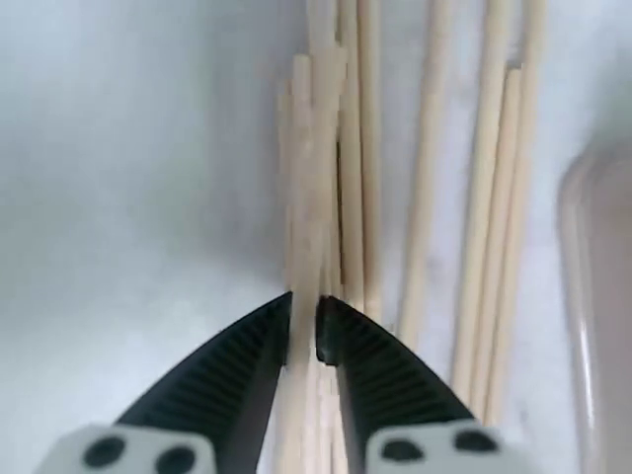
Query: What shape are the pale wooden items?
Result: Long, thin, straight sticks
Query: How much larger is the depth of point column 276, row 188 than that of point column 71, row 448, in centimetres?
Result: By about 6.1 centimetres.
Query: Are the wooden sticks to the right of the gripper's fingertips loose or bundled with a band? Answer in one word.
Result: Loose
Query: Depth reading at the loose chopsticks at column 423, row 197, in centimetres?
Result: Depth: 14.0 centimetres.
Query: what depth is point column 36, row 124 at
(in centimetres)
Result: 12.0 centimetres from the camera.
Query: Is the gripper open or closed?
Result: The gripper is nearly closed, with its fingertips close together around a stick.
